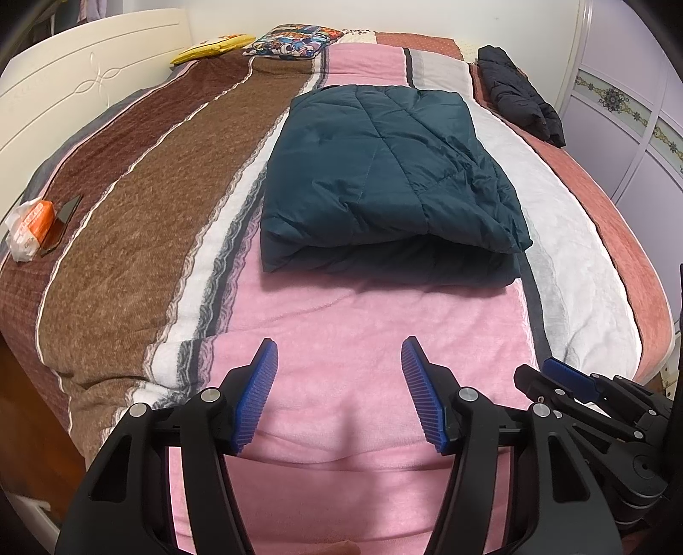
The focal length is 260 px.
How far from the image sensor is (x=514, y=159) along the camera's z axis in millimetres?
486

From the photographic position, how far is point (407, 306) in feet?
0.83

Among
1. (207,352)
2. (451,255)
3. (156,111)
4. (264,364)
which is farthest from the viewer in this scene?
(156,111)

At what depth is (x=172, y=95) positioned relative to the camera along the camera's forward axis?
64.4 centimetres

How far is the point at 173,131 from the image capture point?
46.9 cm

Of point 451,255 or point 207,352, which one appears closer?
point 207,352

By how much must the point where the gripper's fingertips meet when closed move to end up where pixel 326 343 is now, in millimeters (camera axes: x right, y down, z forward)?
(-11, 21, 97)

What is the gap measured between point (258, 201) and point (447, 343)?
28.0 centimetres

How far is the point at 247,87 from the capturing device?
713 mm

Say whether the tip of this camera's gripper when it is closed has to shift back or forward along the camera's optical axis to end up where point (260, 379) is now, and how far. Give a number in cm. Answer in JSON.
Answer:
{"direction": "back", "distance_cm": 3.9}

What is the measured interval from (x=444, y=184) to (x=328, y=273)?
0.13 meters

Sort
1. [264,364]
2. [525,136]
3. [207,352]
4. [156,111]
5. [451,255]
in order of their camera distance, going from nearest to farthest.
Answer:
1. [264,364]
2. [207,352]
3. [451,255]
4. [156,111]
5. [525,136]

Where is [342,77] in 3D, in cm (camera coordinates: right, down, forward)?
(1.2, -82.0, 83.1)

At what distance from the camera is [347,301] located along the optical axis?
0.830 feet

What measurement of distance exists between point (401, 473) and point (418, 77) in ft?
4.35

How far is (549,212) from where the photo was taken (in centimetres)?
37.4

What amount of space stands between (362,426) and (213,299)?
18.4 centimetres

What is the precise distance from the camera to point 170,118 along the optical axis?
0.53 metres

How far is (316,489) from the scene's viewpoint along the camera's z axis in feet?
0.55

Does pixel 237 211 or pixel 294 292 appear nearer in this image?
pixel 294 292

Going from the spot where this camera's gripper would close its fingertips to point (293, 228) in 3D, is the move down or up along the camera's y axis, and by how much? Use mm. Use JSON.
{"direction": "up", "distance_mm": 76}

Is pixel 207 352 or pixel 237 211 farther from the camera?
pixel 237 211

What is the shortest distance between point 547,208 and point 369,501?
0.55m

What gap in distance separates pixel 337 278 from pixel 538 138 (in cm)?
104.6

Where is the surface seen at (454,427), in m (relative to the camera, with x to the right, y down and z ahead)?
(0.033, 0.043, 0.063)

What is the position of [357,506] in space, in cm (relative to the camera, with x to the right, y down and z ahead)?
(1.5, 18.6, 15.7)

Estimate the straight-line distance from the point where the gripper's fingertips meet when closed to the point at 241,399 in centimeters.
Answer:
6.5
